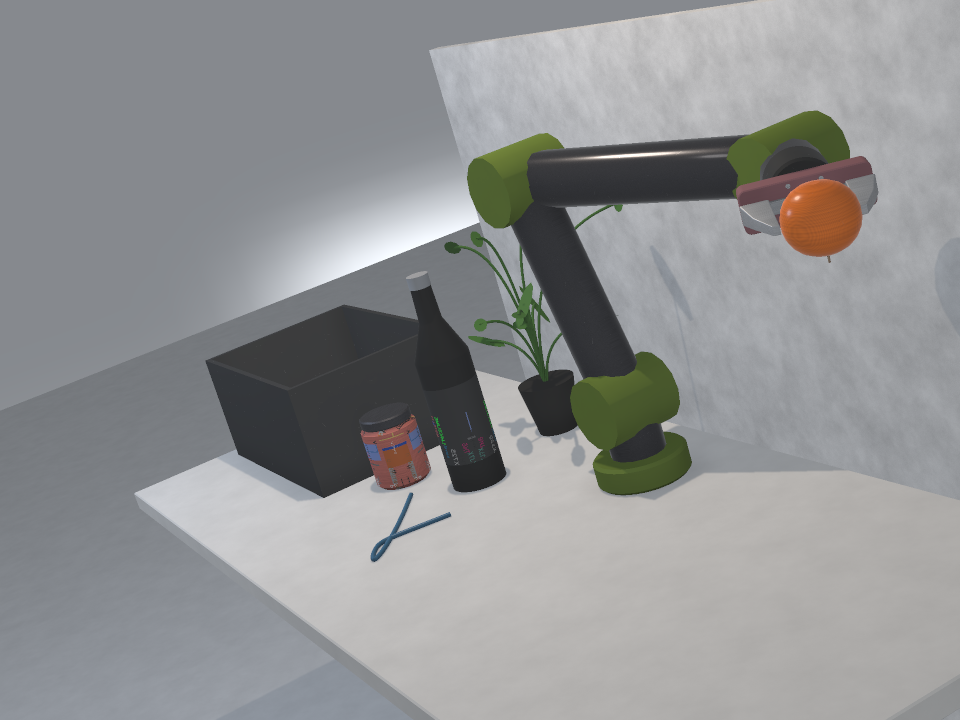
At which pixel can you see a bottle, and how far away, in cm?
(453, 395), 204.1 cm

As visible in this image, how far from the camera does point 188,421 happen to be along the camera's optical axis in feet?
17.75

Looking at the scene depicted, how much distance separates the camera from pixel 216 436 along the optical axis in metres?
5.12

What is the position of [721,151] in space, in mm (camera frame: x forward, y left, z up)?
(1735, -273, 235)

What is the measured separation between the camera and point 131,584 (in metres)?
4.00

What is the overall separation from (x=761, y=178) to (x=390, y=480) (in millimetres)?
750

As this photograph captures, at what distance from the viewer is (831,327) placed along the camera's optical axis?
6.496ft

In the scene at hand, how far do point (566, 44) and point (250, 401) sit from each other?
725mm

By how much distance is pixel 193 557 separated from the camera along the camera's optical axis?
4.06 metres

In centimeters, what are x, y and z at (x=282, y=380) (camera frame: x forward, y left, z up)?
(257.7, 33.1, -3.4)

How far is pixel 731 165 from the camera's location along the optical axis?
1.73m

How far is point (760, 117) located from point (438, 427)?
23.04 inches

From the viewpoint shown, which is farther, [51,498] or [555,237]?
[51,498]

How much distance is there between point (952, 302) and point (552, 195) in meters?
0.49

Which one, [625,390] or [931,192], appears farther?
[625,390]

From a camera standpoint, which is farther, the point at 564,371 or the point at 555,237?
the point at 564,371

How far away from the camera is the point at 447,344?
6.674ft

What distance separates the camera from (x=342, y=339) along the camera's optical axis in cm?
261.9
